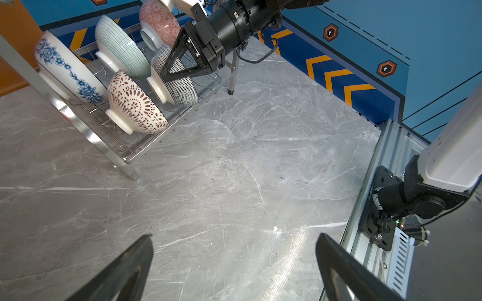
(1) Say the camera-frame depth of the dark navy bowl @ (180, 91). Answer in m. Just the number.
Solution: 0.297
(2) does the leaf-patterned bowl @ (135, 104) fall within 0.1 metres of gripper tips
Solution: No.
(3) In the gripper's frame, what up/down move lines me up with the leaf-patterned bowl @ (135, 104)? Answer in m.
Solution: up 0.028
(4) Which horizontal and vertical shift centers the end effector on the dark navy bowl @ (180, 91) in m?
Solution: left 0.097, up 0.037
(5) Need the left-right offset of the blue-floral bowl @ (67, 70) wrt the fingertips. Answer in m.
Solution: left 0.250
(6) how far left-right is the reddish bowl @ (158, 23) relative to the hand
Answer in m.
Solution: left 0.152
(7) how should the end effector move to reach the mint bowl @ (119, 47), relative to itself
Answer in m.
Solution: left 0.208, up 0.102, forward 0.284
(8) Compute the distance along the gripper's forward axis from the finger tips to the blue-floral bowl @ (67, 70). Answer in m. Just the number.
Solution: 0.211
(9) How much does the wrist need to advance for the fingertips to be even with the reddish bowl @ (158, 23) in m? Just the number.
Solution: 0.341
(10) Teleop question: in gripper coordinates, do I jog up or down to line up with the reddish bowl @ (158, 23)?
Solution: up
